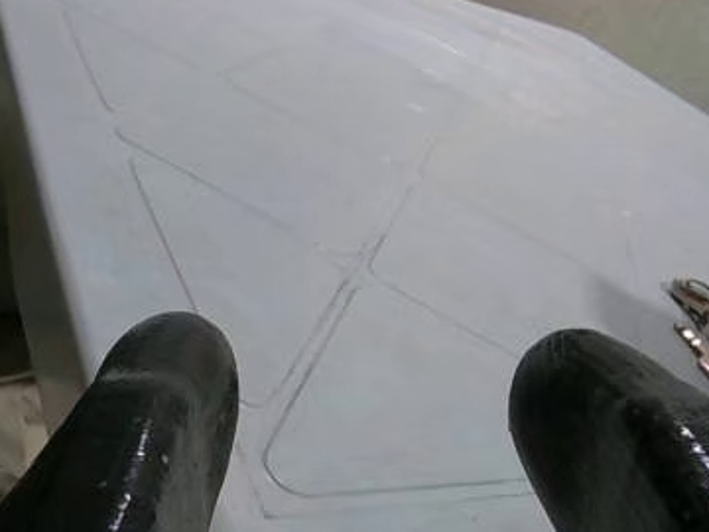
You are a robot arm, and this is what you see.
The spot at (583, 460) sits 0.09 m from the camera.
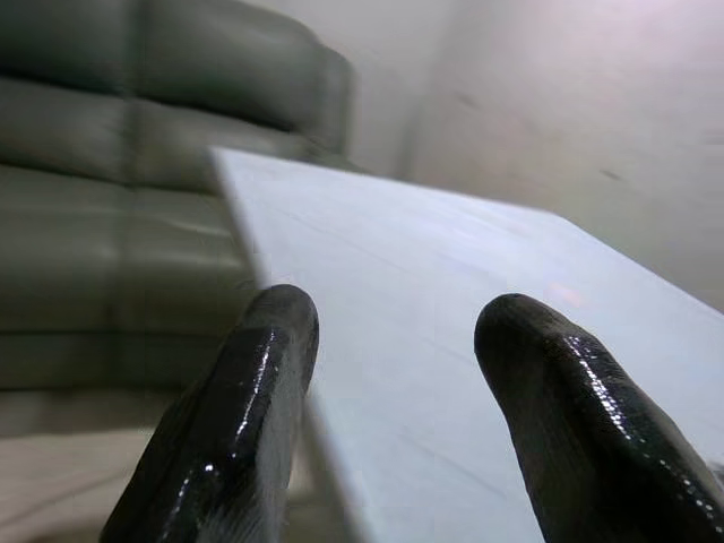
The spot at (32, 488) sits 0.85 m from the camera.
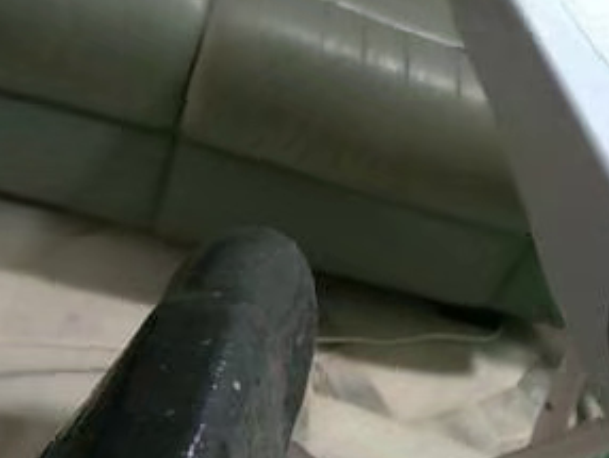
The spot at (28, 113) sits 1.06 m from the camera.
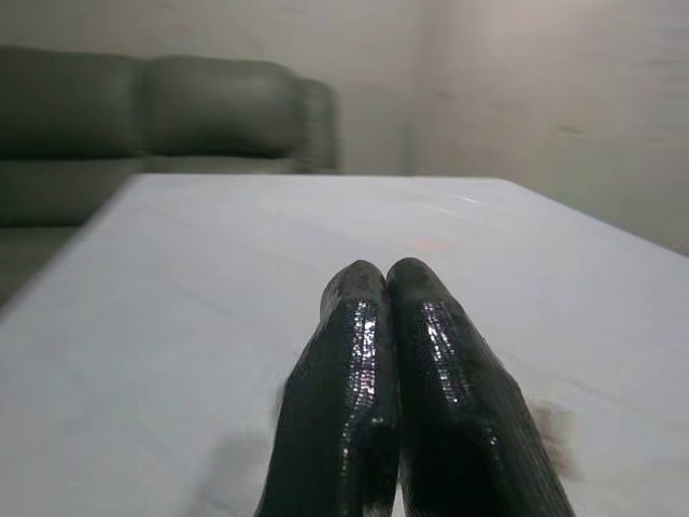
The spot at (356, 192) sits 0.83 m from the camera.
